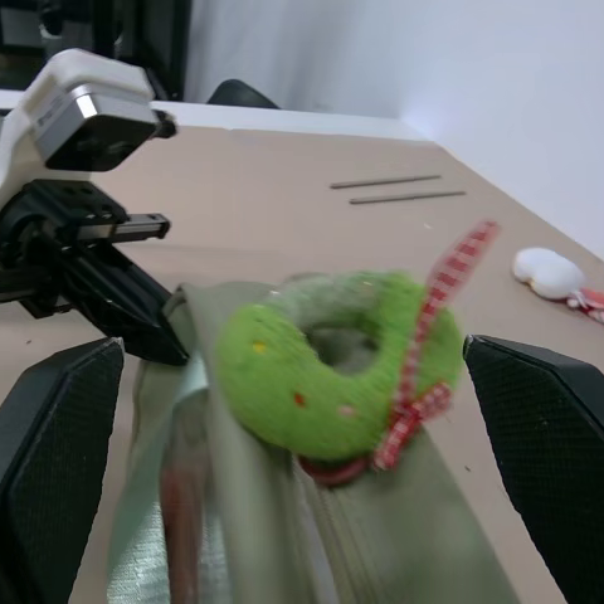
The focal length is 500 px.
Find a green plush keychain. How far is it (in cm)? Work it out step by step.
Location: (324, 412)
Edge pixels: (348, 273), (401, 446)
Size in pixels = √((401 - 348)² + (446 - 273)²) = 181 px
Real size ≈ 4.5 cm
Distance from the camera = focal length · real size / size in pixels = 500 · 4.5 / 181 = 12.4 cm
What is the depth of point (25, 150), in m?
0.197
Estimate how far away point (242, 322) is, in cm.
12.9
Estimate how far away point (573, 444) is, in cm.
7.0
